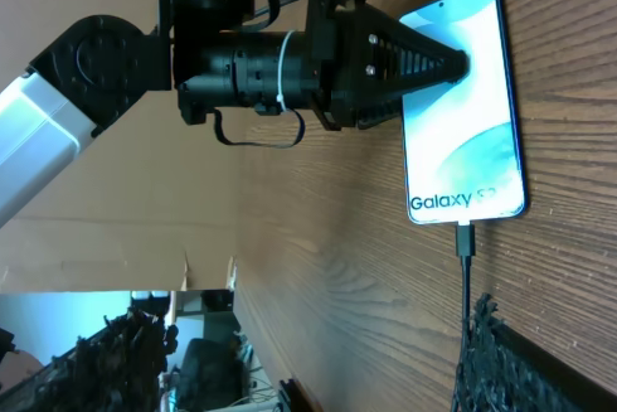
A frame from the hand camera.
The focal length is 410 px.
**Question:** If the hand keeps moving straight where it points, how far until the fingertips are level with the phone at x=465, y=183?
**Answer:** 17.5 centimeters ahead.

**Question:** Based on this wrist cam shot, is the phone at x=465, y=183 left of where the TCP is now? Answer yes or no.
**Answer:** No.

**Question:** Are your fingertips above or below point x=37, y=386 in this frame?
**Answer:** The fingertips appear above point x=37, y=386 in the frame.

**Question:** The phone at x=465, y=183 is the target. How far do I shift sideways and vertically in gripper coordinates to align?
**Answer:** Move the gripper 9.7 centimeters to the right and 4.1 centimeters down.

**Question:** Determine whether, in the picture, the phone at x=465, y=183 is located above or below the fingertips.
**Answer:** The phone at x=465, y=183 appears above the fingertips in the picture.

